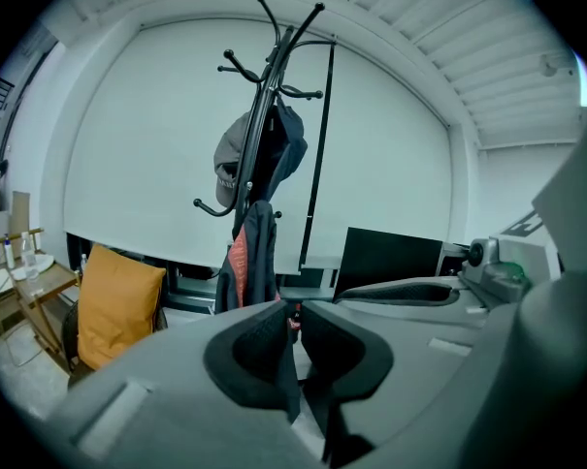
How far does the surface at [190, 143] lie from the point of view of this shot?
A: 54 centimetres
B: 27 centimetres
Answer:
A
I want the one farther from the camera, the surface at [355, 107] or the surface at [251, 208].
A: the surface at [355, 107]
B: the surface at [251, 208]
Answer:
A
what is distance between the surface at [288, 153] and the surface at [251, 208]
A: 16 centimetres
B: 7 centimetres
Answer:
A
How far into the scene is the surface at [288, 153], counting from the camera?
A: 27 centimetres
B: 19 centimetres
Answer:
A
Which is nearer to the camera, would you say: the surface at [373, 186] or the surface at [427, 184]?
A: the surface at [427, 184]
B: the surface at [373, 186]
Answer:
B
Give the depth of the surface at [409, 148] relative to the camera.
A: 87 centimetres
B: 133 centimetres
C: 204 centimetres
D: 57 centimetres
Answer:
A
